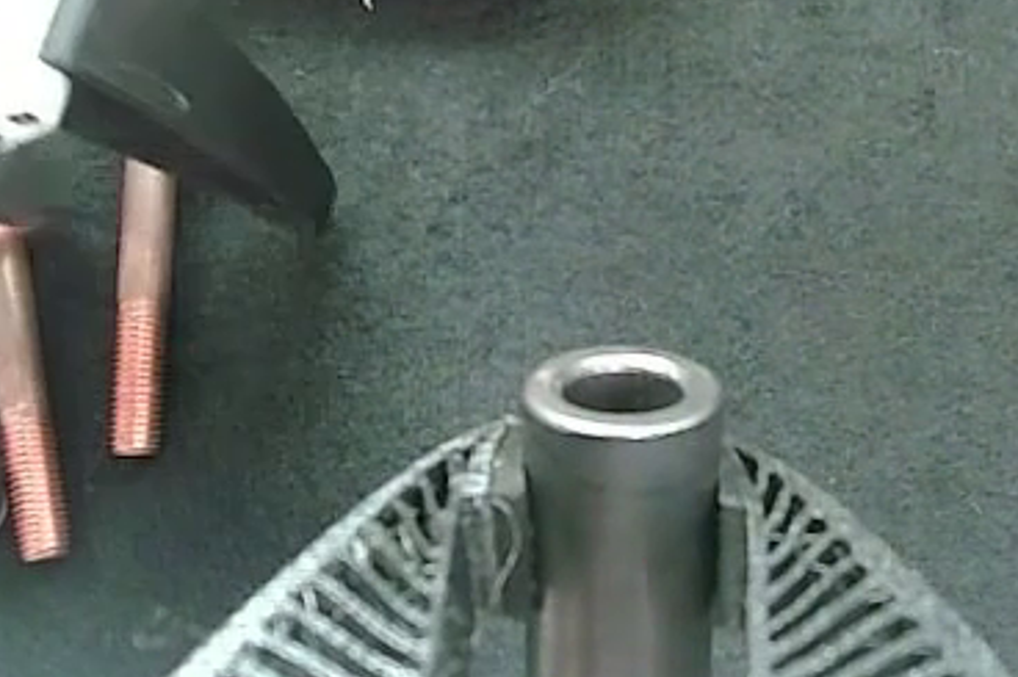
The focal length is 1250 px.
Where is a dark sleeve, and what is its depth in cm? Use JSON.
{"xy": [621, 581], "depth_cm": 12.2}
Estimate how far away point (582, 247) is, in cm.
24.5
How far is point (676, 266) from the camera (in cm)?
24.1
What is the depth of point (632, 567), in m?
0.122
